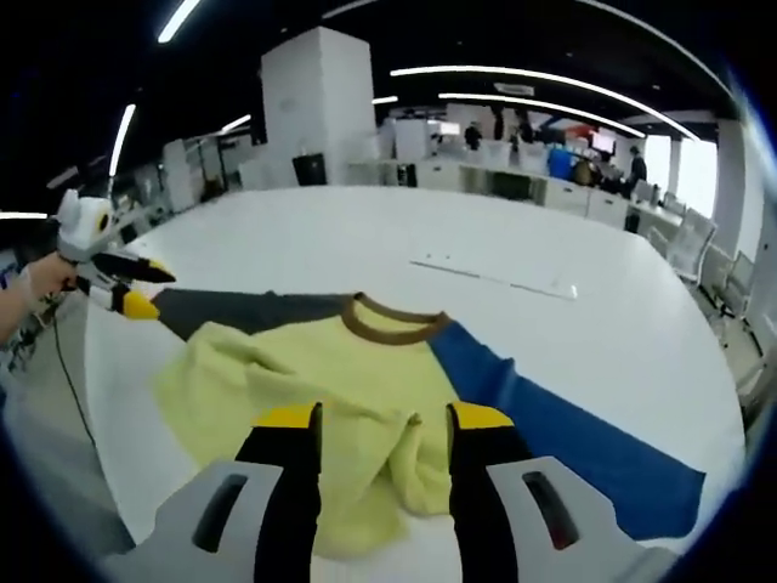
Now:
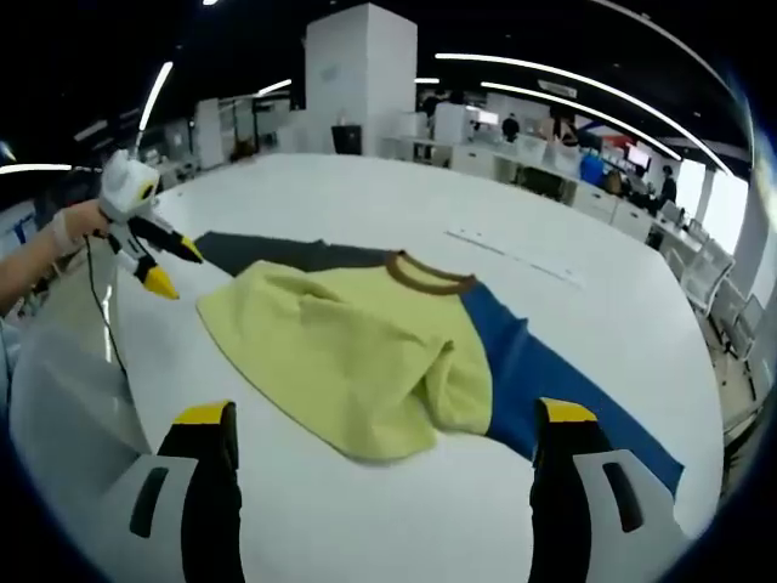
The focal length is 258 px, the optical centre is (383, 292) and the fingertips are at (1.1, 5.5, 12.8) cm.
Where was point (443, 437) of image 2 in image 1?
[417, 523]
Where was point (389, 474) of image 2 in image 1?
[352, 571]
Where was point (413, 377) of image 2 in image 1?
[374, 464]
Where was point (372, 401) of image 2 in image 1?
[330, 496]
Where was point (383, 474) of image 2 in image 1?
[348, 571]
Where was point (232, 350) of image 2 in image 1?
[184, 430]
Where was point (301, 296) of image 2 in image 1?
[247, 366]
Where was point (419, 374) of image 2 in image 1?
[381, 460]
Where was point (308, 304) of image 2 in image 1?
[254, 376]
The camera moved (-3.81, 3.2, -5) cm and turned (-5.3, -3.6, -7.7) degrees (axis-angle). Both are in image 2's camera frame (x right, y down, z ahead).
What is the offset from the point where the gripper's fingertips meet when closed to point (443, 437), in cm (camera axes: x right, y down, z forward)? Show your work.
In image 1: (417, 523)
Lens distortion: too large to triangulate
Depth ~ 18.7 cm
Right of the camera ~ 5.0 cm
Down from the camera ~ 12.1 cm
From the fingertips = (right, down, depth) - fingertips = (5.0, 12.1, 18.7) - (1.1, 5.5, 12.8) = (3.9, 6.6, 5.9) cm
If I closed now, would that point be between the fingertips? no
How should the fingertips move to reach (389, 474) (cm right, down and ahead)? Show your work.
In image 1: (352, 571)
Lens distortion: too large to triangulate
Depth ~ 16.2 cm
Right of the camera ~ 0.4 cm
Down from the camera ~ 14.0 cm
From the fingertips = (right, down, depth) - fingertips = (0.4, 14.0, 16.2) - (1.1, 5.5, 12.8) = (-0.7, 8.5, 3.4) cm
If I closed now, would that point be between the fingertips? no
